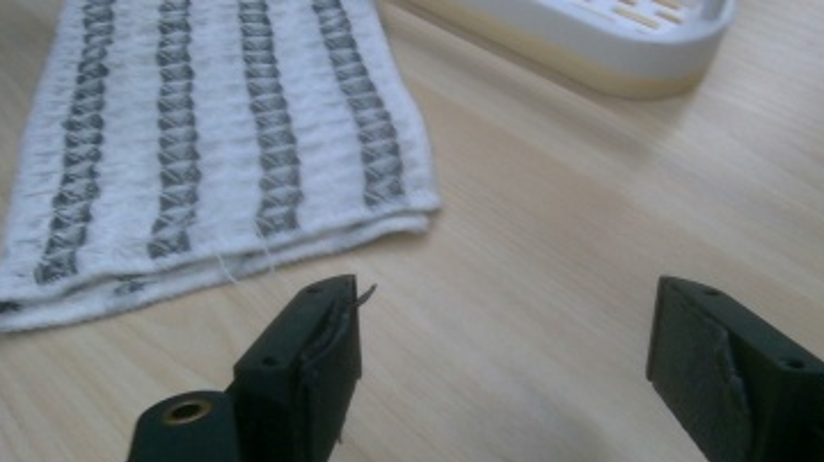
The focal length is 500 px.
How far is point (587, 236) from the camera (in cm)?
16.2
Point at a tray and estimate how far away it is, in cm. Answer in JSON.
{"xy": [614, 35], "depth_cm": 18.1}
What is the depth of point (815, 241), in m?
0.160
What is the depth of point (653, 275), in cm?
15.4
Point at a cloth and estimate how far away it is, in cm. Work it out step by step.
Location: (216, 138)
Endpoints: (17, 165), (431, 165)
Size in pixels = 431 − 17 = 414 px
Actual size ≈ 15.2 cm
Distance = focal length × actual size ÷ size in pixels = 500 × 15.2 ÷ 414 = 18.4 cm
